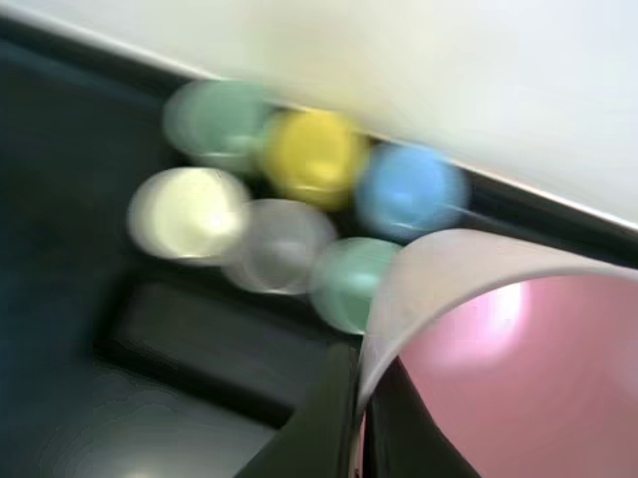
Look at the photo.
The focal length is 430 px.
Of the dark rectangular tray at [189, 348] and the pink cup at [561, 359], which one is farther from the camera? The dark rectangular tray
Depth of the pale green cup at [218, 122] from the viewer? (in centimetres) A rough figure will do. About 38 centimetres
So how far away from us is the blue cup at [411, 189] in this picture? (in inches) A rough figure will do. About 15 inches
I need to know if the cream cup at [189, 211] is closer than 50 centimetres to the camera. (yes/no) Yes
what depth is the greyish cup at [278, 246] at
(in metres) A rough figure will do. About 0.35 metres
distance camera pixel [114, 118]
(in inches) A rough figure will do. About 18 inches
